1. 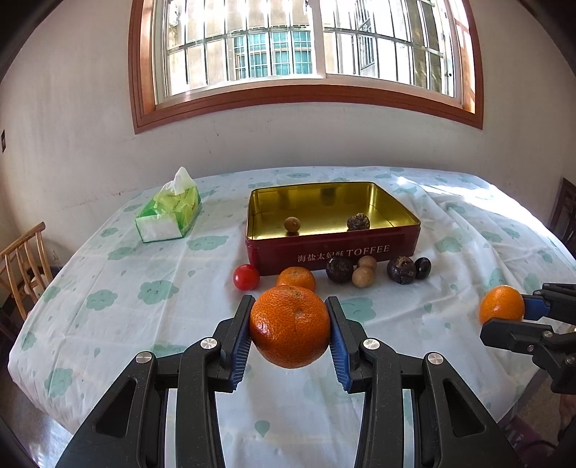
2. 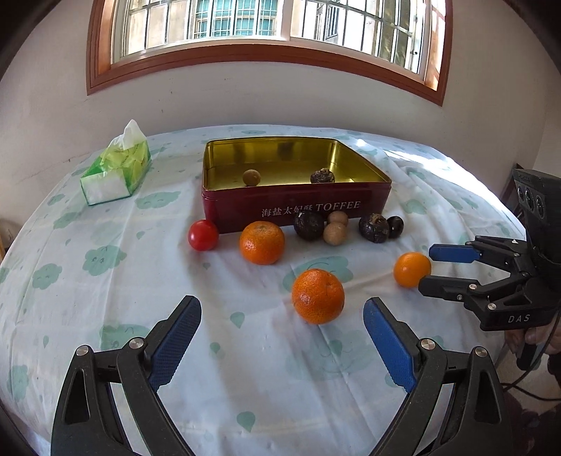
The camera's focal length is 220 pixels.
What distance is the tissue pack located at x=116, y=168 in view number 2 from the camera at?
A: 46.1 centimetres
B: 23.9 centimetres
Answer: B
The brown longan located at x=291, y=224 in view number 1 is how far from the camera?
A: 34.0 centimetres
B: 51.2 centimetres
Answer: A
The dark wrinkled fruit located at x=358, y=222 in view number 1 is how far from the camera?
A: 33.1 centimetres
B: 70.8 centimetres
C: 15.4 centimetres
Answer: A
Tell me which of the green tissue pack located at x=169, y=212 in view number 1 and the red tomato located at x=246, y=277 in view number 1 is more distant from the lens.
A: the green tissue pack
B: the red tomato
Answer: A
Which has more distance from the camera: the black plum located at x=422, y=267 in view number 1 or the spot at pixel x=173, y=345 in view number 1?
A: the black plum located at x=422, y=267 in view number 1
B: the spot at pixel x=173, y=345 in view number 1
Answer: A
